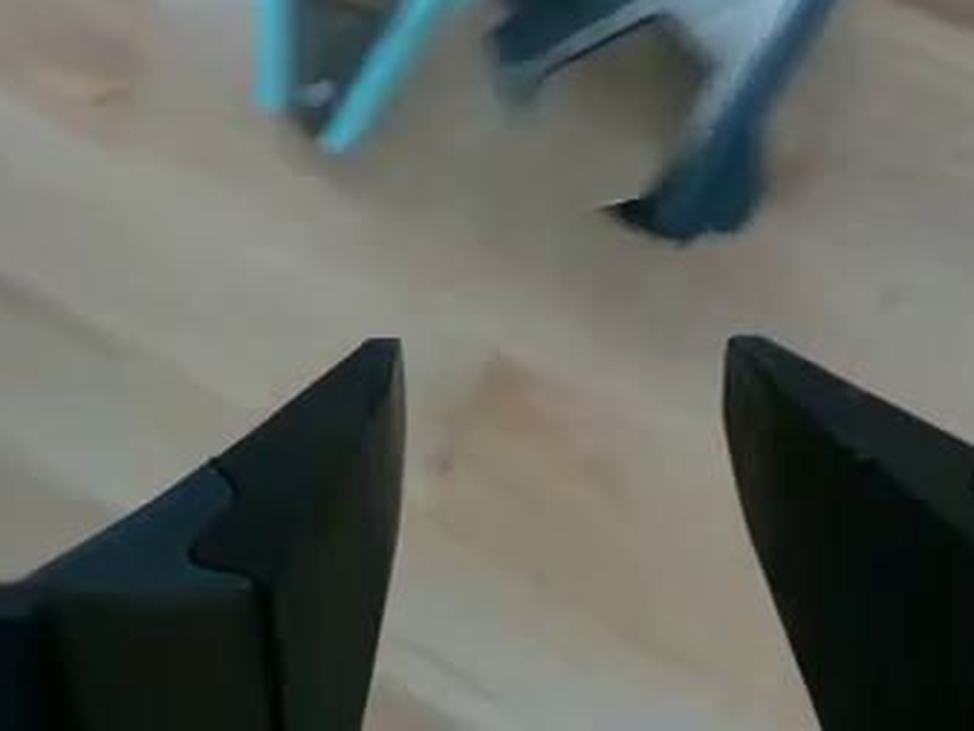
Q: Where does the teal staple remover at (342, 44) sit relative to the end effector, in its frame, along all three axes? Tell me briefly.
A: Roughly 39 millimeters left, 27 millimeters up and 78 millimeters forward.
